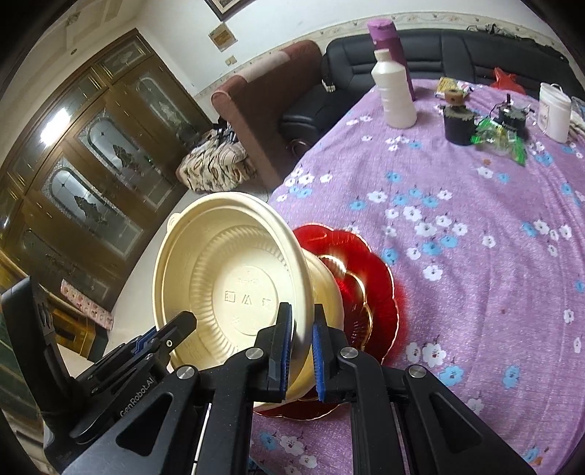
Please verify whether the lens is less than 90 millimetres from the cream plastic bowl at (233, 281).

no

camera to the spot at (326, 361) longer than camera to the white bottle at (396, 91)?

no

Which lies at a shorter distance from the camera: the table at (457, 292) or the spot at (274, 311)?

the spot at (274, 311)

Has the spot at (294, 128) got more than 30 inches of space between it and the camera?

yes

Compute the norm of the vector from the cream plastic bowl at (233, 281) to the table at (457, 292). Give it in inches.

approx. 8.6 inches

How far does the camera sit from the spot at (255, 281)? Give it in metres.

approx. 0.172 metres

